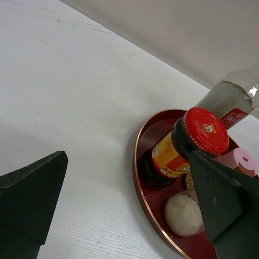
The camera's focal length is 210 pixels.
Q1. Find the depth of the red-capped jar at (203, 132). Use m. Just the number.
A1. 0.247

Q2. the depth at the spot at pixel (256, 149) in m? Just the number.
A2. 0.549

Q3. I need to know: is the spot at pixel (72, 228) nearer the camera than the spot at pixel (169, 21) is? Answer yes or no.
A3. yes

Q4. Which has the larger distance to the camera, the spot at pixel (256, 152) or the spot at pixel (208, 105)?
A4. spot at pixel (256, 152)

Q5. The spot at pixel (125, 194) vs the spot at pixel (131, 42): is the first one farther from the camera? Answer yes or no.
A5. no

Q6. How much is the distance from the spot at pixel (208, 105) to the red-capped jar at (203, 132) in m? Just the number.
A6. 0.083

